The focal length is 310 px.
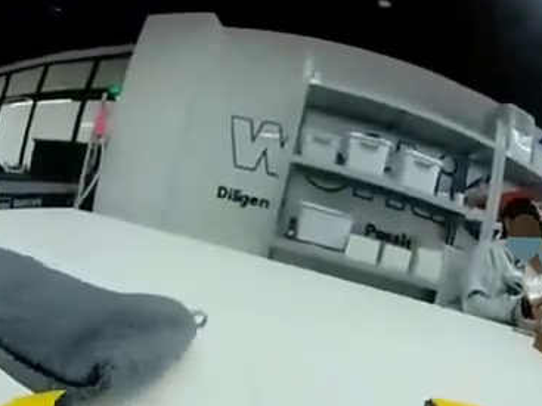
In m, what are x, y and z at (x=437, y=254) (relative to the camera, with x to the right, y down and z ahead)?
(1.305, 0.344, 2.165)

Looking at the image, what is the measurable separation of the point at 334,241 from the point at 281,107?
4.159 ft

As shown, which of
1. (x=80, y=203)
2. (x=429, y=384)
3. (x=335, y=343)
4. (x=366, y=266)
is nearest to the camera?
(x=429, y=384)

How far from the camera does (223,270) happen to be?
667 millimetres

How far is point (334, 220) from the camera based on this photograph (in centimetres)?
221.0

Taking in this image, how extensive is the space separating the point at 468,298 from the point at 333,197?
1.61 meters

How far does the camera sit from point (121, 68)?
3322 millimetres

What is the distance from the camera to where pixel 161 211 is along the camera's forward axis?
2624mm

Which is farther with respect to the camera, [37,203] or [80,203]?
[80,203]

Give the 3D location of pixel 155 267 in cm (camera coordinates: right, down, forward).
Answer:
(-21.7, 11.9, 55.3)

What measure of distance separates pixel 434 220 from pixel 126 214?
108.67 inches

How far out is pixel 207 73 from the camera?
8.916 ft

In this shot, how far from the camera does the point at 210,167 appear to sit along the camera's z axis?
2706 mm

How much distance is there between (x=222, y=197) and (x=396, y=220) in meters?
1.52

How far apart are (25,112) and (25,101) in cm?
20.9

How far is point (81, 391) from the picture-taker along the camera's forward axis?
14.5cm

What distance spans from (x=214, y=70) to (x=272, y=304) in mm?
2681

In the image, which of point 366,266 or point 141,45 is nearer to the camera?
point 366,266

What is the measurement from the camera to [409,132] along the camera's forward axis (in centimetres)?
244.9

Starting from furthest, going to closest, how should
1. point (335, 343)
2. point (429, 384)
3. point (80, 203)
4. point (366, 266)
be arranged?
point (80, 203) → point (366, 266) → point (335, 343) → point (429, 384)

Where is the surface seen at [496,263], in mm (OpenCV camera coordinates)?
(1036, 215, 1133)

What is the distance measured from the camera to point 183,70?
2629 mm
